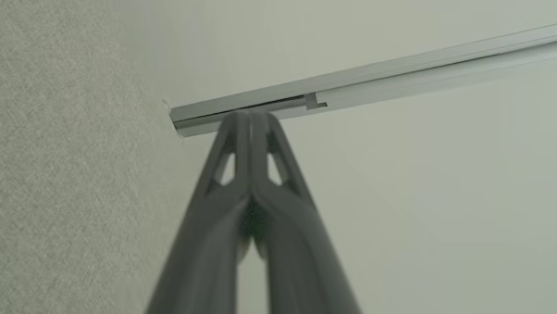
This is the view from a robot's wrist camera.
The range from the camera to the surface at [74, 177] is 25.8cm.
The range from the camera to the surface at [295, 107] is 76.5cm.
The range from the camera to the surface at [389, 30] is 67.7cm.
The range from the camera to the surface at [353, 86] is 73.6cm.
